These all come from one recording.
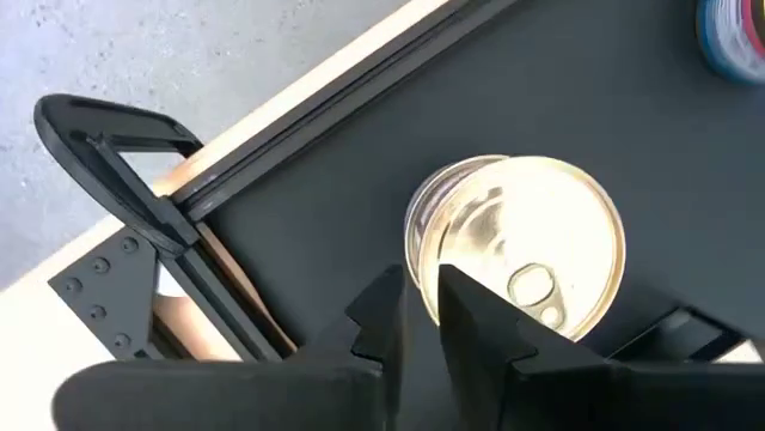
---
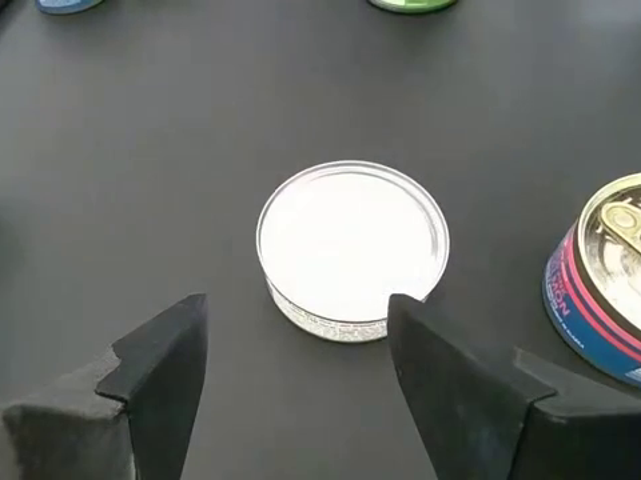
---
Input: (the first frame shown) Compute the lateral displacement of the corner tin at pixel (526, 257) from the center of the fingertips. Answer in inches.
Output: 1.8 in to the right
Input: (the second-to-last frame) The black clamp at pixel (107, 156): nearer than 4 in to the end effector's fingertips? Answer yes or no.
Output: no
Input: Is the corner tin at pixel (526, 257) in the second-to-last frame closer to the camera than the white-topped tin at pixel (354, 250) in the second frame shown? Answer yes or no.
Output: yes
